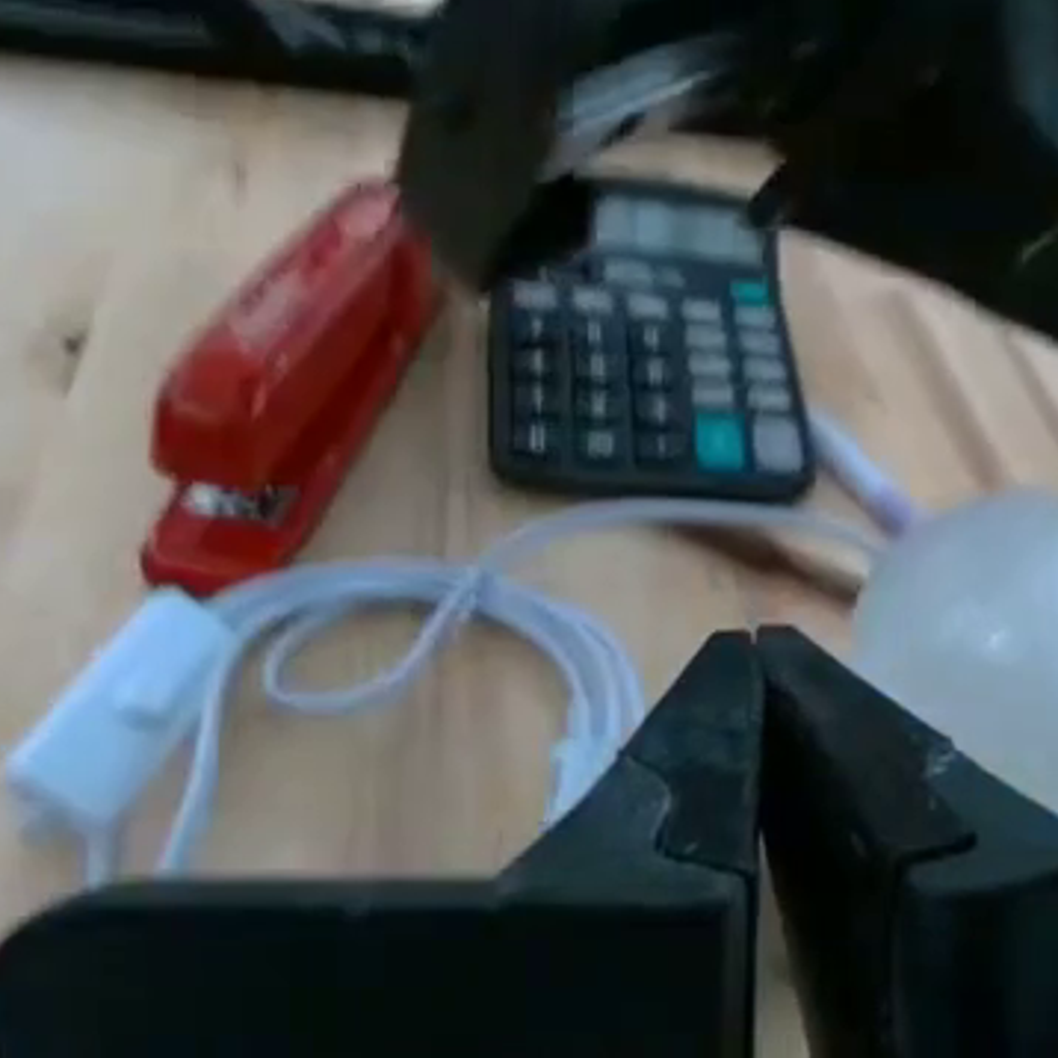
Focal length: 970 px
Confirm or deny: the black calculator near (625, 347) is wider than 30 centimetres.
No.
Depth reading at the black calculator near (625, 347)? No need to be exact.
The black calculator near (625, 347) sits about 36 centimetres away.
